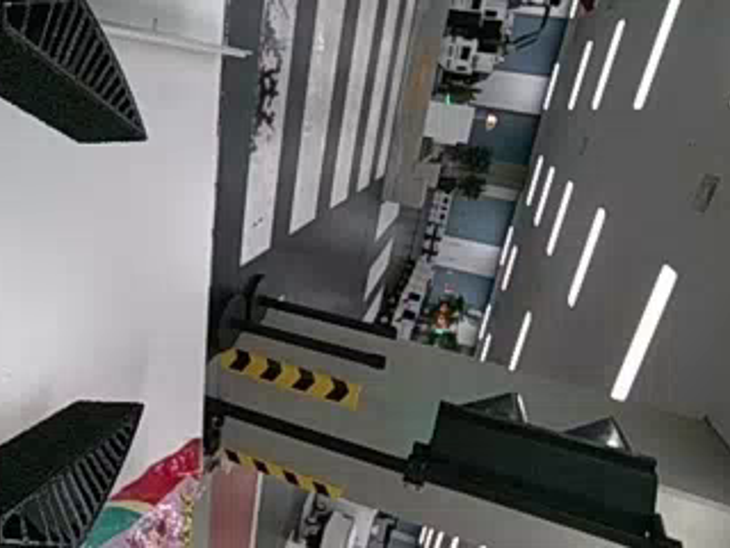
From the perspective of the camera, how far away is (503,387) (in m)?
2.97

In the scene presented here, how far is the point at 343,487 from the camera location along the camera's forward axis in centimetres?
275.8

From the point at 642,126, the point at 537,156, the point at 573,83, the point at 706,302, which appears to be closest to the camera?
the point at 706,302

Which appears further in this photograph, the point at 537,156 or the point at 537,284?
the point at 537,156

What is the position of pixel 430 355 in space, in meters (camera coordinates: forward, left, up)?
(3.180, -0.402, -0.512)

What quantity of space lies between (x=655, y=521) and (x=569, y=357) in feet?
15.04

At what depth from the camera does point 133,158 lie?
49.6 centimetres

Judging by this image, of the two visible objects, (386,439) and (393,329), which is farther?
(393,329)

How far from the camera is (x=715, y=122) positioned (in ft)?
12.63

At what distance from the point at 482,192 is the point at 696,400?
12.17m

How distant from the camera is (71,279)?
0.45 meters

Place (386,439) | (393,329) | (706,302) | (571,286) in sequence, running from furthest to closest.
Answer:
(571,286) → (706,302) → (393,329) → (386,439)

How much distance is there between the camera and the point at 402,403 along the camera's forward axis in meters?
2.65

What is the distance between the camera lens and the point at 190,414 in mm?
771

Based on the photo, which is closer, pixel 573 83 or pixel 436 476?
pixel 436 476

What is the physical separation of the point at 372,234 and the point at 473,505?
179.50 inches

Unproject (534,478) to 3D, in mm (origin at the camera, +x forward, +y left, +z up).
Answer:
(1719, -568, -690)

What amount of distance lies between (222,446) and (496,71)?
1389.9 centimetres

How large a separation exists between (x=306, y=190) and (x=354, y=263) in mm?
2513

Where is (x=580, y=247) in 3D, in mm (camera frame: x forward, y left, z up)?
(6757, -2814, 348)

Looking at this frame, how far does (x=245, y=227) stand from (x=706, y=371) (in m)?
2.85

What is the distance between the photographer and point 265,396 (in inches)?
107.75

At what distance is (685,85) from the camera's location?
4.58 metres
